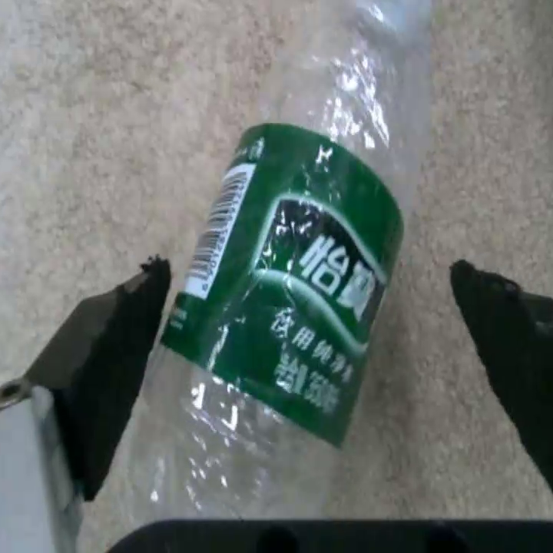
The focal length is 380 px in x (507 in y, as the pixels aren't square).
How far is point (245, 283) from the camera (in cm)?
8.9
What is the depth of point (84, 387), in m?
0.076
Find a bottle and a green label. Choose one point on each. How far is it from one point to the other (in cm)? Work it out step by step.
Bottle: at (245, 404), depth ≈ 8.6 cm
Green label: at (276, 308), depth ≈ 8.8 cm
Gap across the image ≈ 1.8 cm
Depth gap = 8.8 − 8.6 = 0.2 cm
Straight-line distance = √(gap across the image² + depth gap²) = √(1.8² + 0.2²) = 1.8 cm
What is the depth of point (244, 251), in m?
0.091
